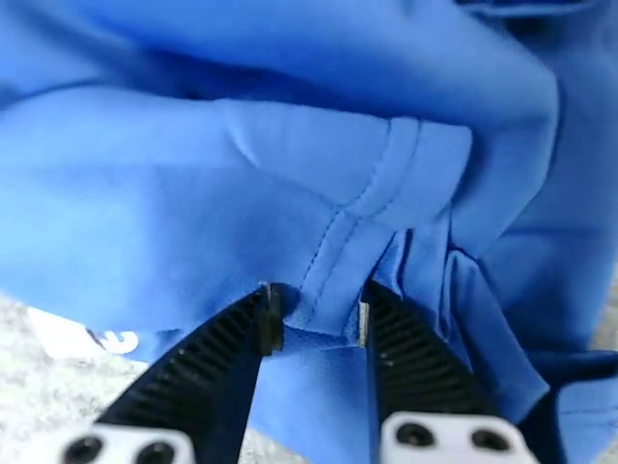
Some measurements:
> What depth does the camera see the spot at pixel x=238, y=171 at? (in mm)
109
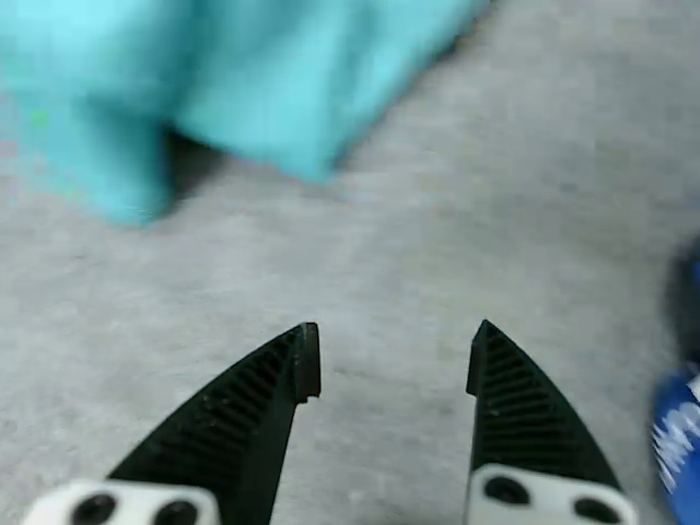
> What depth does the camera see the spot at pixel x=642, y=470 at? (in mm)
252
